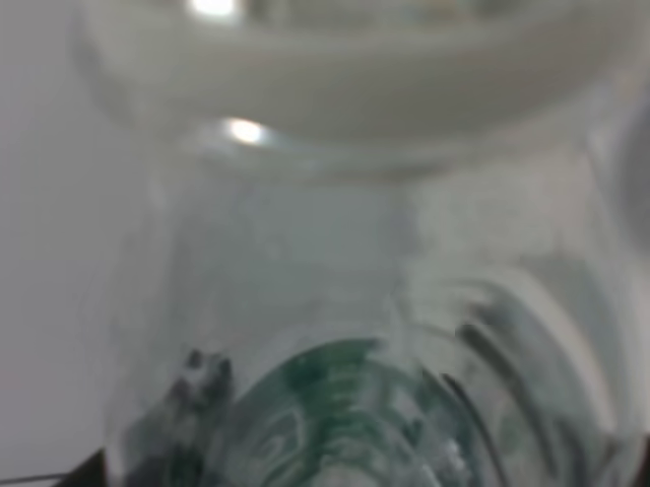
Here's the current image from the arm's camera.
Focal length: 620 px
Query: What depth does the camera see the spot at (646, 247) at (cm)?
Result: 18.9
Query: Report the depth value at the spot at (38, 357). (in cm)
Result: 18.3
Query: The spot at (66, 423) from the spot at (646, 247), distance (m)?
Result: 0.181
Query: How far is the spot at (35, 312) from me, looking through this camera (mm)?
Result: 181
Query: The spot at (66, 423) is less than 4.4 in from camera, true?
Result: nope
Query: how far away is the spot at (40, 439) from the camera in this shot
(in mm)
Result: 184
